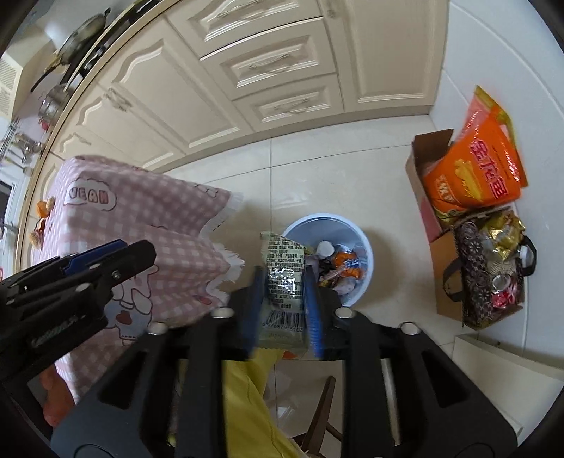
pixel x=423, y=196 farther than pixel x=385, y=337 by: 0.49 m.
pixel x=123, y=229 vs pixel x=287, y=270 depth delta: 0.12 m.
measured depth of pixel x=354, y=184: 0.79 m.
pixel x=148, y=127 range from camera: 0.80 m.
distance between pixel x=429, y=271 and pixel x=148, y=127: 1.28 m.
